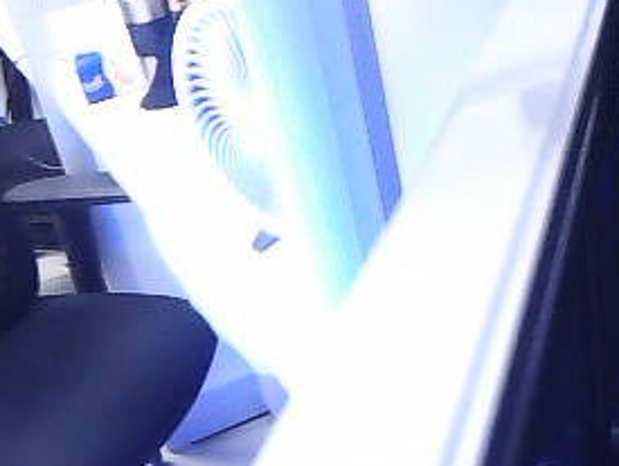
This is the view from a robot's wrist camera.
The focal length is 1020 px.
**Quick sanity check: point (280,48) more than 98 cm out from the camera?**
no

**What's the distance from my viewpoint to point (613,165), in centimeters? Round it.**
32

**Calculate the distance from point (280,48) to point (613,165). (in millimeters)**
207

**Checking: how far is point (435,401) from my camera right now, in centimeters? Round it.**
15

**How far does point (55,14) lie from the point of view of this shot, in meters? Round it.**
1.29

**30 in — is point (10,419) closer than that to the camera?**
no

